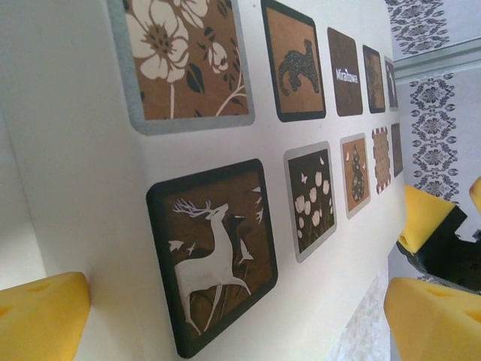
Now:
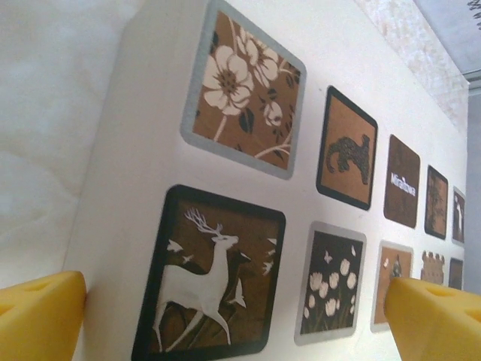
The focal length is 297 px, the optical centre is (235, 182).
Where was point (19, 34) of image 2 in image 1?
out of view
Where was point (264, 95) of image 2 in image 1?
moved
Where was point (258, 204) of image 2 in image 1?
moved
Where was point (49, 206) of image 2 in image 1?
out of view
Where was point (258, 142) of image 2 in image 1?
moved
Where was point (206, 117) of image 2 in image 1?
moved
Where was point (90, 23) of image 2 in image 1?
out of view
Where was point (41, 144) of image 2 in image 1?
out of view
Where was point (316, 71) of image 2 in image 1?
out of view
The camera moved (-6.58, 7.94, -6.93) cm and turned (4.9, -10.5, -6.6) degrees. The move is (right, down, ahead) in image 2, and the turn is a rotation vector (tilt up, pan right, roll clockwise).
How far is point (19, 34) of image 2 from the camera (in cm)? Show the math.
In image 1: out of view, so can't triangulate
Depth ≈ 11.6 cm
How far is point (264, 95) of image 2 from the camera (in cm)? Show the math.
In image 1: it moved, so can't triangulate
Depth ≈ 8.4 cm
